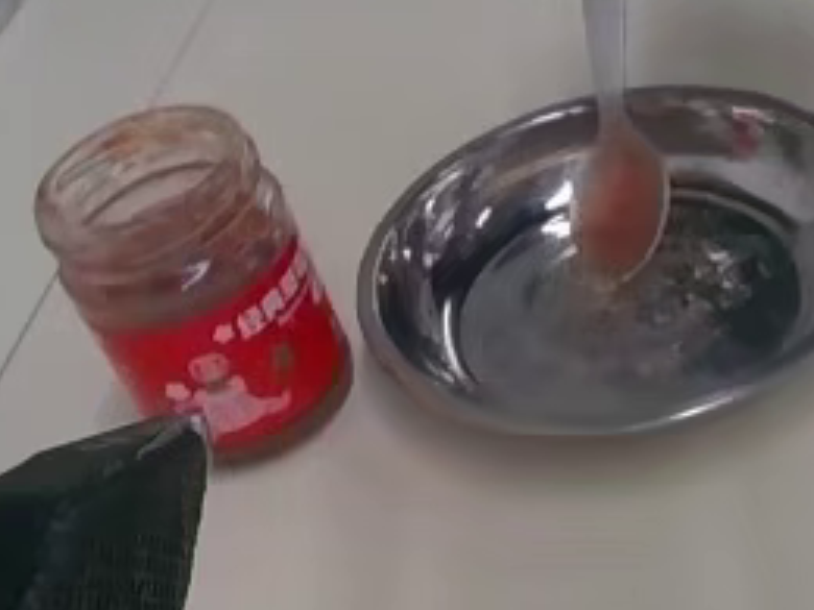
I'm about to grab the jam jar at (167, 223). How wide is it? Maybe 5.4 cm.
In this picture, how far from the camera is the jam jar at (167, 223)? The jam jar at (167, 223) sits about 27.9 cm away.
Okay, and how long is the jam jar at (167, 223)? Somewhere around 8.9 cm.
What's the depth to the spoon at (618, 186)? It's roughly 34.0 cm from the lens.
